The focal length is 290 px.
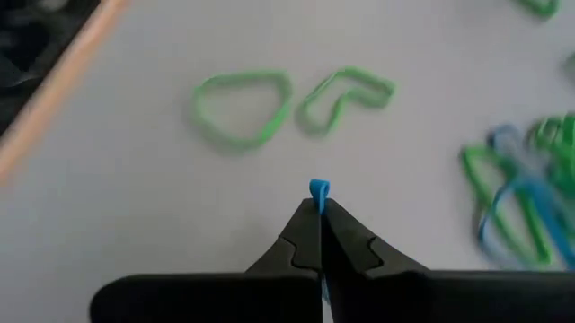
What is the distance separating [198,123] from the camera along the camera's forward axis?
17.7 cm

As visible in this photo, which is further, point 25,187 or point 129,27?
point 129,27

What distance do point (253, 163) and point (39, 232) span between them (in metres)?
0.113

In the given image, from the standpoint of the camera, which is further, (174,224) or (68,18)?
(68,18)

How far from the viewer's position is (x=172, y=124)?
17.5cm

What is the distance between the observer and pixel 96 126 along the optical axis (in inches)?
6.66

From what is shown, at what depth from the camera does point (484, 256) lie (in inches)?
6.52

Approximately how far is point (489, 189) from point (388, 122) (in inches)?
2.94

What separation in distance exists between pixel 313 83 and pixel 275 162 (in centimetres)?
6.3

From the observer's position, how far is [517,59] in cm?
22.7

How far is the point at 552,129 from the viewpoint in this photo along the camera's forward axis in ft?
0.666

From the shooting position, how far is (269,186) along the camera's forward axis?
16.8 cm

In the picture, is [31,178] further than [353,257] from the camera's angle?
Yes

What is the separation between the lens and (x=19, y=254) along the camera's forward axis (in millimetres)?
141

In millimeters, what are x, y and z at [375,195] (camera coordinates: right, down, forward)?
(49, 20, 172)

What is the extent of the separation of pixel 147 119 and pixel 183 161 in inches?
1.40

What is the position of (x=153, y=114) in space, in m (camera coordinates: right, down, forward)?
(-0.084, -0.028, 0.176)
